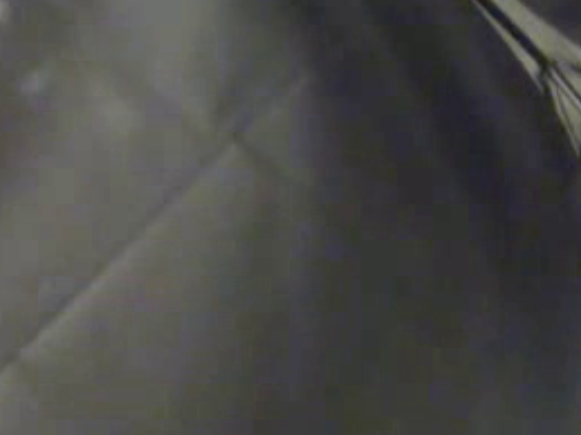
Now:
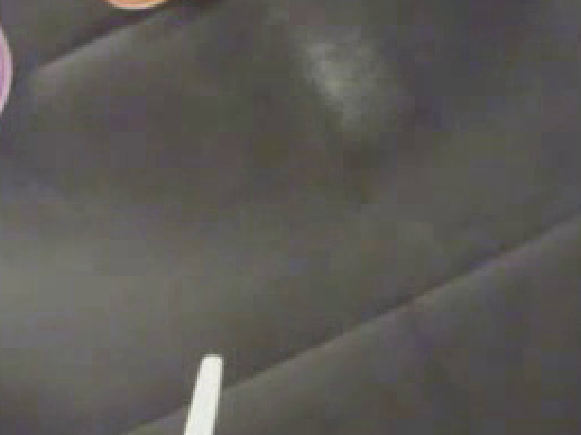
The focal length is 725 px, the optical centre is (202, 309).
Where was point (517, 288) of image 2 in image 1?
[85, 324]
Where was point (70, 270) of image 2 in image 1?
out of view
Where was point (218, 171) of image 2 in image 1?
out of view
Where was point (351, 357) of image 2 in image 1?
out of view
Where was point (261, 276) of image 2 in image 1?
out of view
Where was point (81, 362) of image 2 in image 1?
out of view
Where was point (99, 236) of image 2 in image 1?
out of view
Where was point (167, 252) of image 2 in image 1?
out of view
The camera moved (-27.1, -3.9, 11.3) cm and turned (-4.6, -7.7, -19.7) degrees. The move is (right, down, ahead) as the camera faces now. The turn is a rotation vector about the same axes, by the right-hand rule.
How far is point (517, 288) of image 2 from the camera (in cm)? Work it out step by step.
Same point in image 1: (85, 324)
Lens distortion: too large to triangulate
Estimated depth ≈ 56.2 cm
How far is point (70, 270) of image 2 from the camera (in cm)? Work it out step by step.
Same point in image 1: out of view, so can't triangulate
Estimated depth ≈ 58.2 cm
